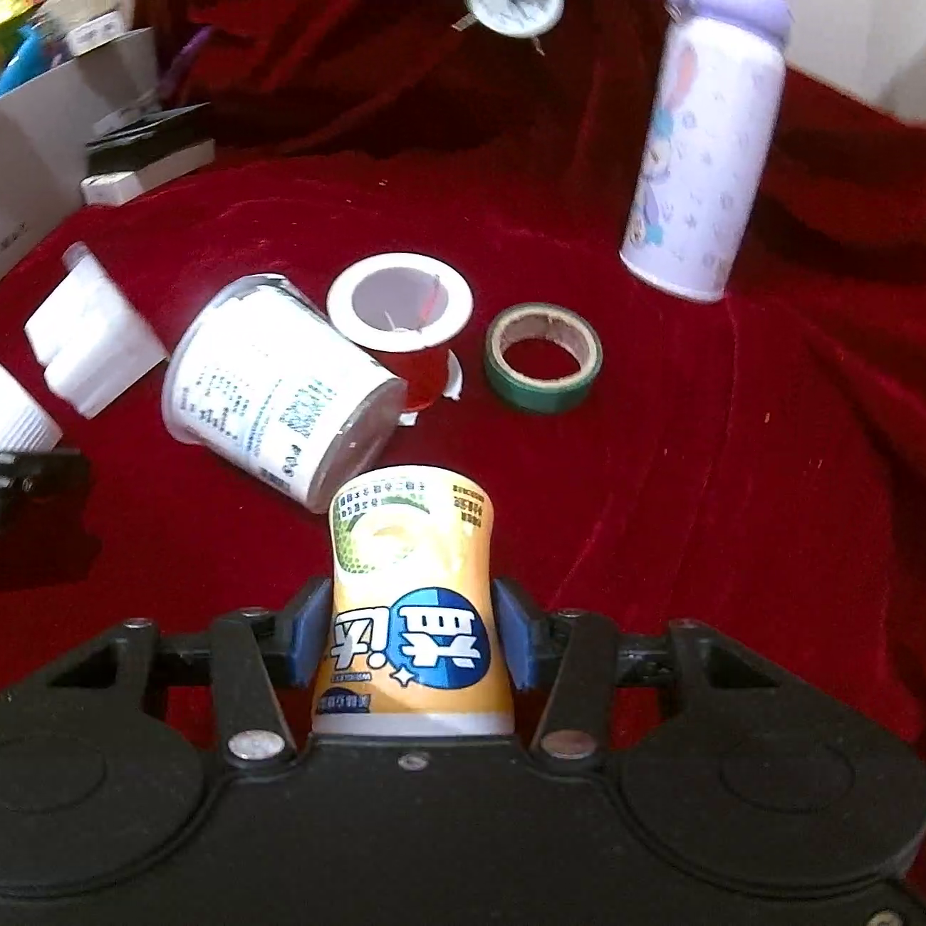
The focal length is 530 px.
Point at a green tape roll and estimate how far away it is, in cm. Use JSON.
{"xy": [531, 320], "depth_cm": 23.1}
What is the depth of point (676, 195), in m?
0.228
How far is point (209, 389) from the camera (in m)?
0.169
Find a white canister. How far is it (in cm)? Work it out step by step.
Pixel: (266, 384)
Edges: (225, 457), (335, 331)
Apparent span = sqrt((335 - 225)^2 + (457 - 331)^2) = 167 px
Actual span ≈ 5.7 cm
Distance = focal length * actual span / apparent span = 530 * 5.7 / 167 = 18.1 cm
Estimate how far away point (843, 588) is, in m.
0.173
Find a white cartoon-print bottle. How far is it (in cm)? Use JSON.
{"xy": [724, 65], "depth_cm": 17.0}
